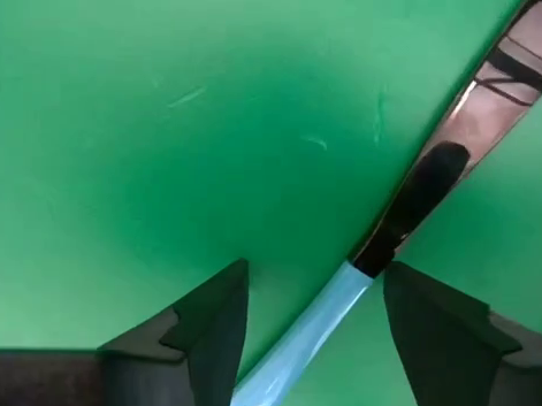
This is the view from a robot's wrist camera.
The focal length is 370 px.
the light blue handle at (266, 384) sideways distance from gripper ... 1.6 centimetres left
